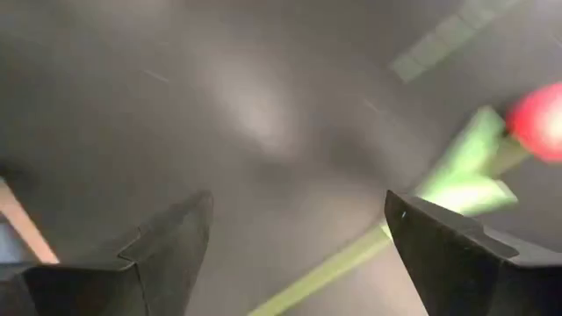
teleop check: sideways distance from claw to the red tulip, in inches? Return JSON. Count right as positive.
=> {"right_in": 6}
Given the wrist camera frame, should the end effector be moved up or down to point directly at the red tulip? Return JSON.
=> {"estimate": "up"}
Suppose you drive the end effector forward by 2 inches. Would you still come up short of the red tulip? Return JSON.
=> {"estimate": true}
